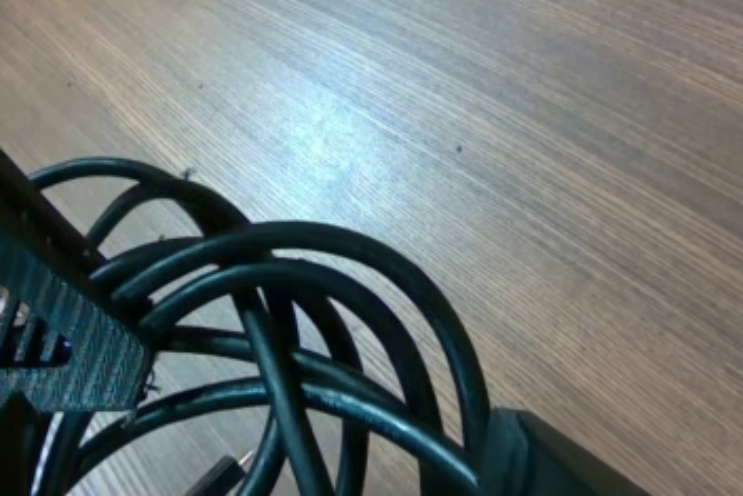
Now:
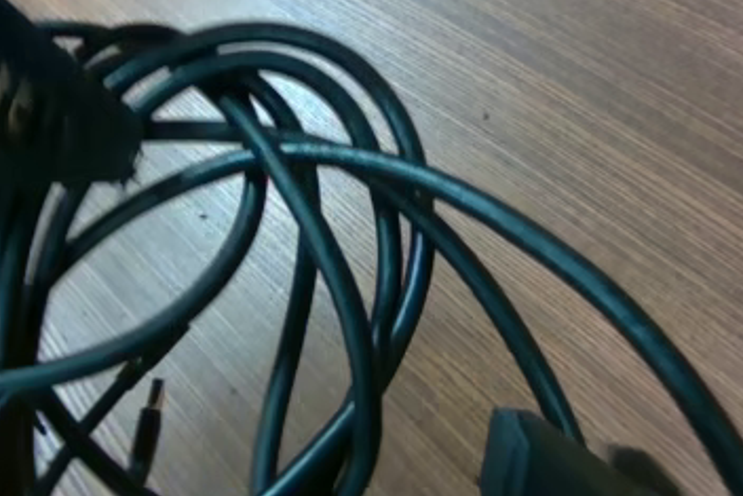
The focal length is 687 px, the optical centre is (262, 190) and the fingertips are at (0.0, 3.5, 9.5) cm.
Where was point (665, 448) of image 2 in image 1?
[628, 459]
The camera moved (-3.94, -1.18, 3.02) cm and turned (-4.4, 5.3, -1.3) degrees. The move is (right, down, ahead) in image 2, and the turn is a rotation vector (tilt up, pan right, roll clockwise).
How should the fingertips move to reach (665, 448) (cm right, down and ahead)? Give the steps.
In image 1: (628, 459)
Lens distortion: small
Without the rotation = (628, 459) rotated by (4.4, -5.3, 1.3) degrees = (537, 397)
Parallax in x = 537 - 665 = -128 px
Pixels from centre = 537 - 262 = 275 px
Depth = (focal length · move right - pixels from centre · move ahead) / parallax = (687 · (-3.94) - 275 · 3.02) / (-128) = (-2706.78 - 830.5) / (-128) = -3537.28 / (-128) = 27.6 cm
Right of the camera ≈ 16.4 cm
Down from the camera ≈ 10.5 cm
Offset = (right, down, depth) - fingertips = (16.4, 10.5, 27.6) - (0.0, 3.5, 9.5) = (16.4, 7.0, 18.1) cm
Between the fingers? no
